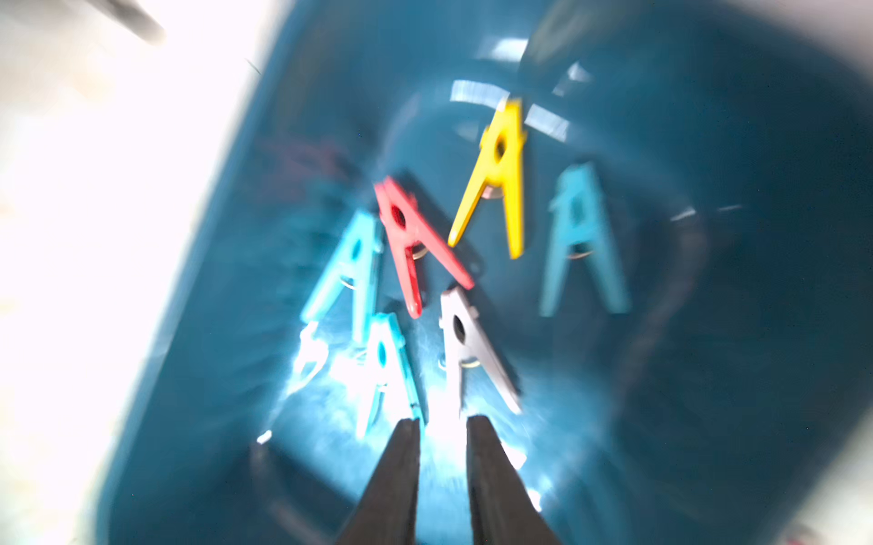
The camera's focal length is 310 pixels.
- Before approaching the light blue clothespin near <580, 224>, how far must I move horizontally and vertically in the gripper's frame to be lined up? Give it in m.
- Move the gripper 0.056 m to the right and 0.046 m up.
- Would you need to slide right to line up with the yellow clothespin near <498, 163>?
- Yes.
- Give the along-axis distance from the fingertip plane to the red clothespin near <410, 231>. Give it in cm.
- Looks like 6.9 cm.
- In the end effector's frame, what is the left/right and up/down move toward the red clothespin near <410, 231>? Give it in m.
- To line the gripper up with the red clothespin near <410, 231> in its own frame, it should move 0.017 m to the left and 0.040 m up.
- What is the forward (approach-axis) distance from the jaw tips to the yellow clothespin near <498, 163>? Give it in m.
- 0.076 m forward.
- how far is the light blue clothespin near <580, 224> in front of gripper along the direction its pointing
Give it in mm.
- 64 mm ahead.
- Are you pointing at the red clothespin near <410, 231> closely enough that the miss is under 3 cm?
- No.
